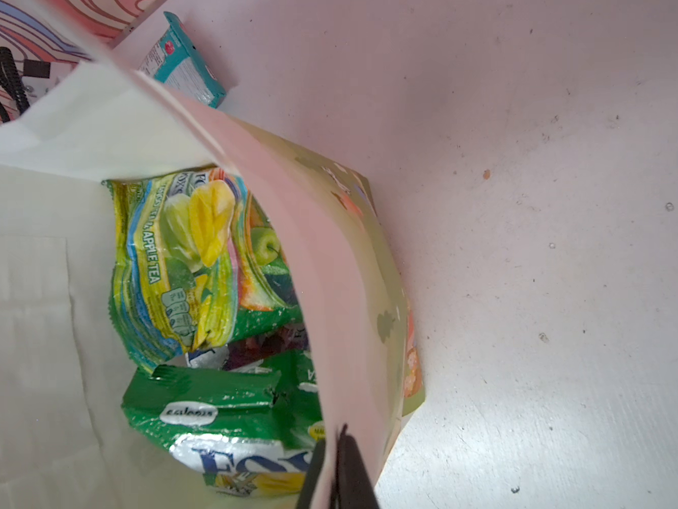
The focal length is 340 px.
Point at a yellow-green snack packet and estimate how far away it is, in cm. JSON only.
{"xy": [202, 281], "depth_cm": 20.1}
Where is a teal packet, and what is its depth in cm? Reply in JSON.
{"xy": [174, 65], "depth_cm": 42.5}
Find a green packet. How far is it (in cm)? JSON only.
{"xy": [233, 422], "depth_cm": 16.7}
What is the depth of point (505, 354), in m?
0.297
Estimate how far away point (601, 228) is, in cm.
27.3
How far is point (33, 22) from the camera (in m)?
0.502
